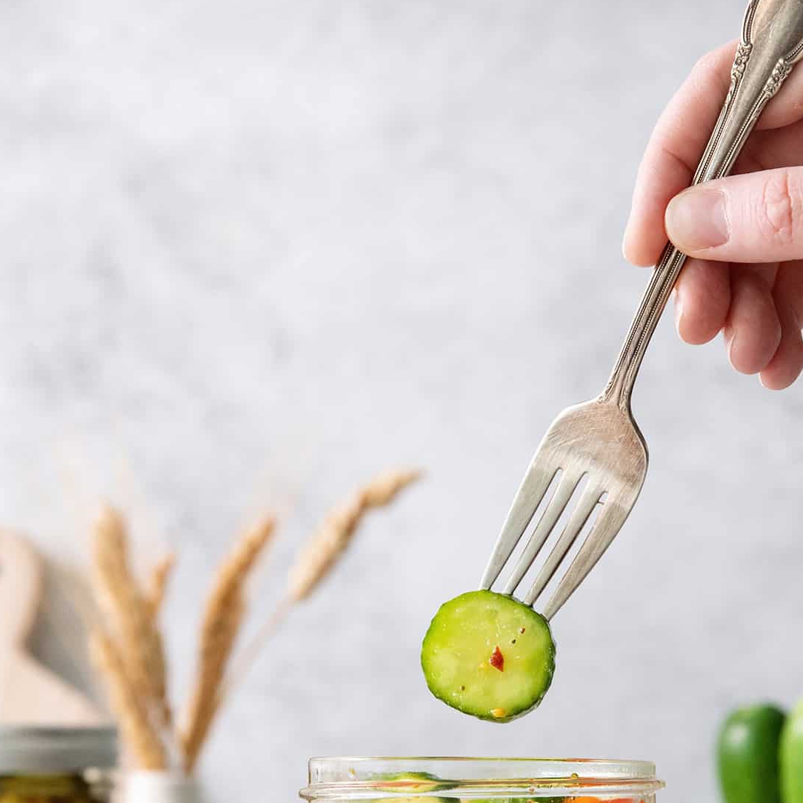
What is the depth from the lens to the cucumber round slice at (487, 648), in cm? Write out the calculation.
Opposite edges: (420, 656), (555, 656)
Actual size across the line of sight ≈ 3.0 cm
Apparent size = 555 - 420 = 135 px
Focal length ≈ 3150 px
Depth = focal length · actual size / apparent size = 3150 · 3.0 / 135 = 70.0 cm
